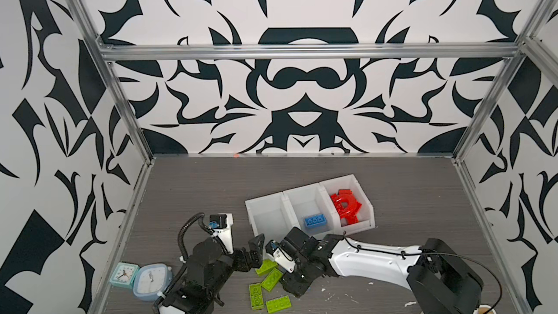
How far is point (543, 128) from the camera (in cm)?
88.1
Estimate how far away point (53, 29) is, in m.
0.800
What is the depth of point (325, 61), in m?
0.999
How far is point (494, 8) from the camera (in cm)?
88.3
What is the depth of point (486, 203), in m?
1.156
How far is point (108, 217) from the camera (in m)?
1.035
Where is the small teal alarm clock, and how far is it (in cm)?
(124, 275), 91.2 cm
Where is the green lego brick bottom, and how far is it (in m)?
(281, 304), 0.879 m
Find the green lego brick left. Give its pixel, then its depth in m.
(256, 292), 0.891 m
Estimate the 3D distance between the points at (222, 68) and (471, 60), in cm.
76.2
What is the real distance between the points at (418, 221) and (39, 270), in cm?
101.1
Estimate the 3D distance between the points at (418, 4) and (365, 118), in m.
0.385
